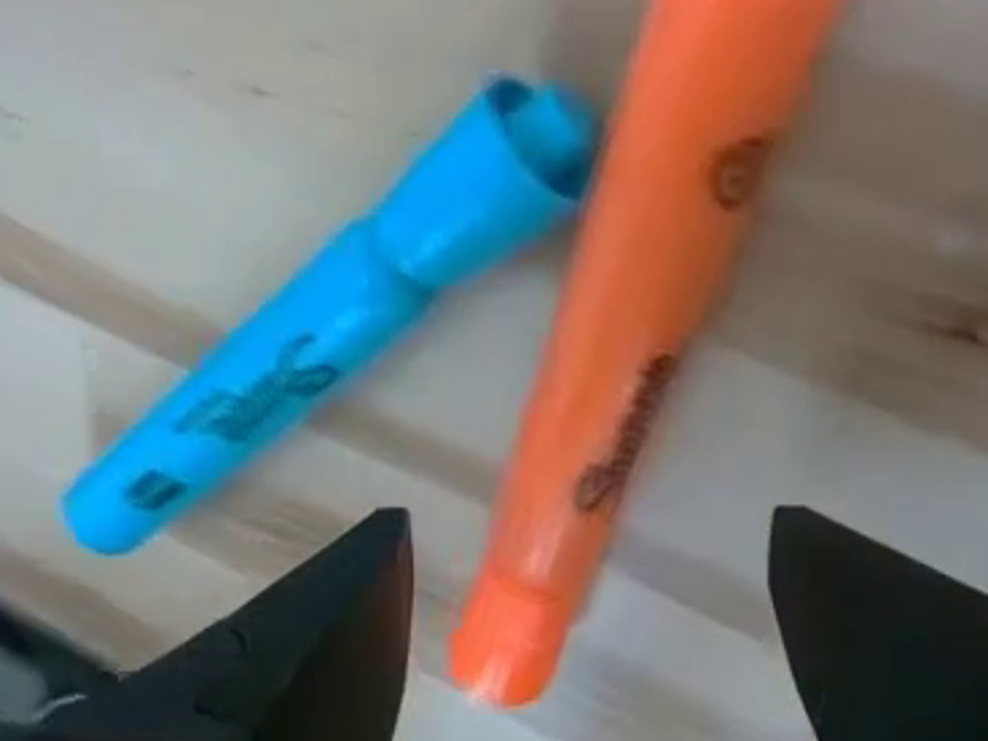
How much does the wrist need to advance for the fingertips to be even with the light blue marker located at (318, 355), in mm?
18 mm.
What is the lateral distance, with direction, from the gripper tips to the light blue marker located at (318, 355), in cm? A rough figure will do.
Left: 4 cm.
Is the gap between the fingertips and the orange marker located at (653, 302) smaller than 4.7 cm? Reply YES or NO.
YES.
